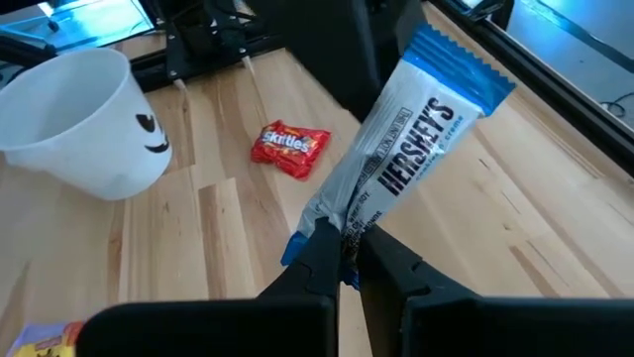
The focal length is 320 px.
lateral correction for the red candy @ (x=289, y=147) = left
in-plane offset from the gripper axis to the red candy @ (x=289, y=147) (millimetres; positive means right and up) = (-49, -39)
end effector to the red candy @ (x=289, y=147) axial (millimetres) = 258
